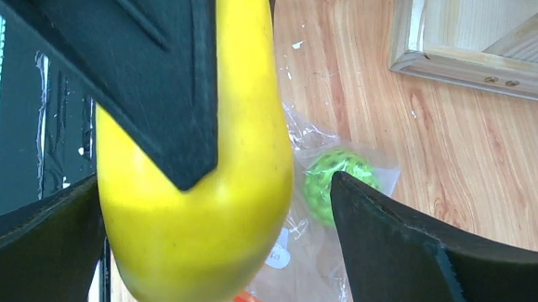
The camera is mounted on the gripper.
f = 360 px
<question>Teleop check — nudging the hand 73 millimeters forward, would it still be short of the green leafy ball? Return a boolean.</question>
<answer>True</answer>
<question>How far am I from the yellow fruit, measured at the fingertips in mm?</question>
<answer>53 millimeters.</answer>
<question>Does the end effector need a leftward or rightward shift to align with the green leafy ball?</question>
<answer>Easy: right.</answer>
